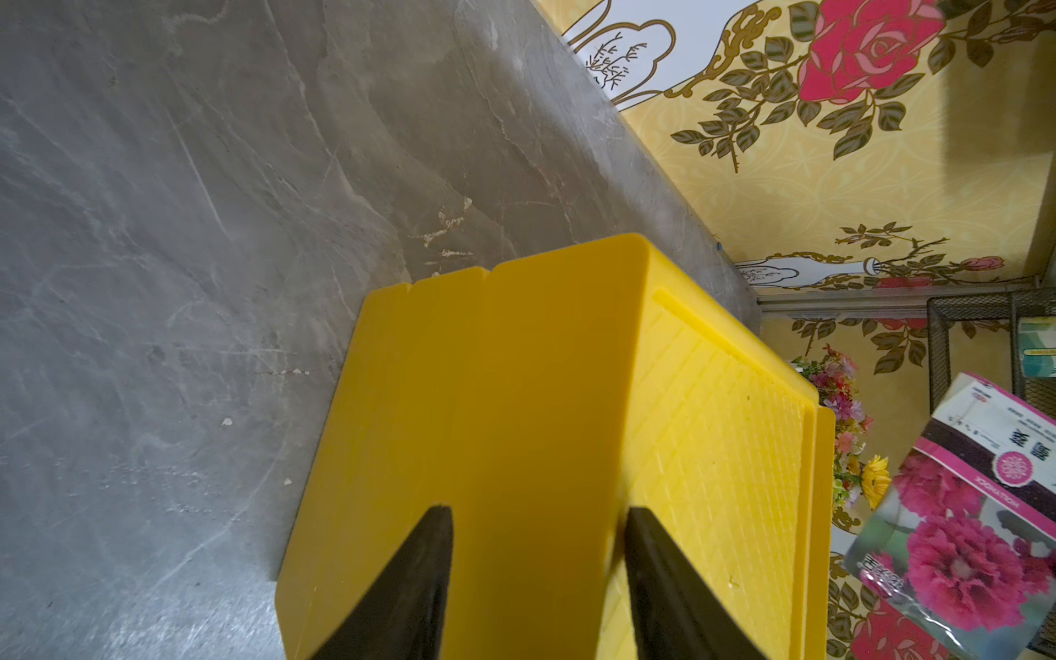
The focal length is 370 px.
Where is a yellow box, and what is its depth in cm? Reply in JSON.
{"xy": [555, 390], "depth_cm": 9.8}
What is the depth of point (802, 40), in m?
0.364
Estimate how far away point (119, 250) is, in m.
0.184
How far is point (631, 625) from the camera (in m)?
0.079
